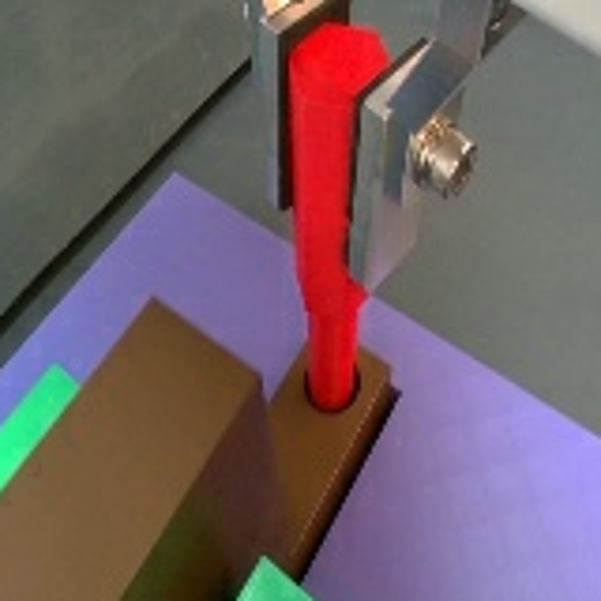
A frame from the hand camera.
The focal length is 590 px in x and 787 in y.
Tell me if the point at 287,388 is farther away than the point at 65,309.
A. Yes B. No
B
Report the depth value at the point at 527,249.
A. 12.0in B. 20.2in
A
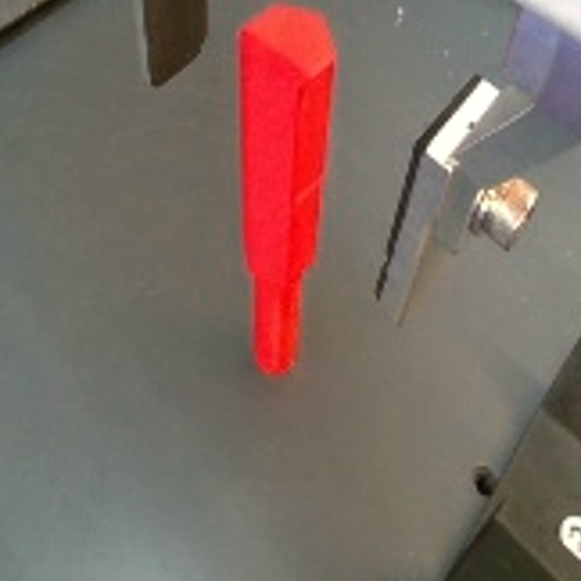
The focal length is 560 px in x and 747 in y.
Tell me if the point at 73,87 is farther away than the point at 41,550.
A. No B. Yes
B
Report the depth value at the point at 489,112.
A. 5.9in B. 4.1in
B
